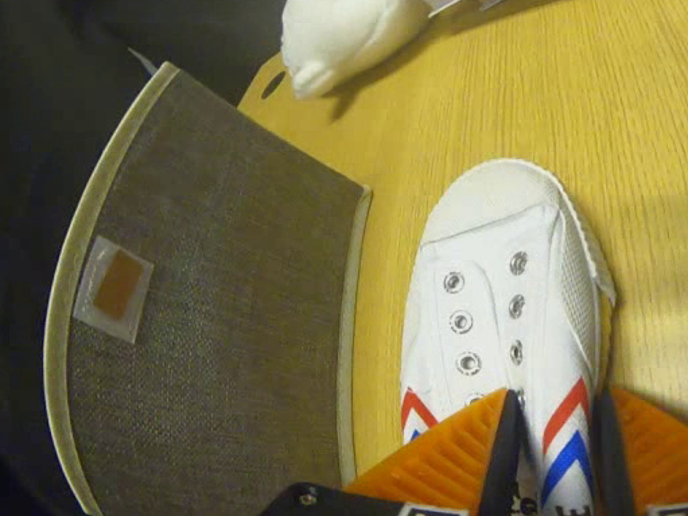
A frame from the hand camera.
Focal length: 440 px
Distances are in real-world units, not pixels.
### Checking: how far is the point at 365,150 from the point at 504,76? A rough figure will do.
129 mm

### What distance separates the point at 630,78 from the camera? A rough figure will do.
178 mm

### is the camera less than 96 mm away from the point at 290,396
No

